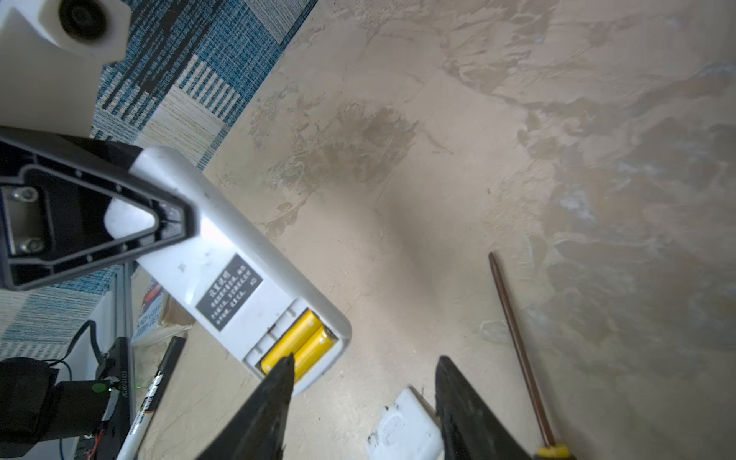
### Teleop check — nudging the hand 7 cm forward, would it still be short of the small white battery cover near [402, 430]?
1. Yes
2. No
2

### Is the black-handled screwdriver near [517, 342] still farther away than 11 cm along the line the tool tip is pointing?
1. Yes
2. No
2

### Tell me the sideways distance I'd have to cover to line up with the small white battery cover near [402, 430].
1. left 2.6 cm
2. right 2.6 cm
2

### wrist camera: gripper needs up or down to point at the white remote control near [222, 271]?
1. up
2. down
1

### Going 2 cm along the direction the fingers point: short of the white remote control near [222, 271] still?
1. Yes
2. No
1

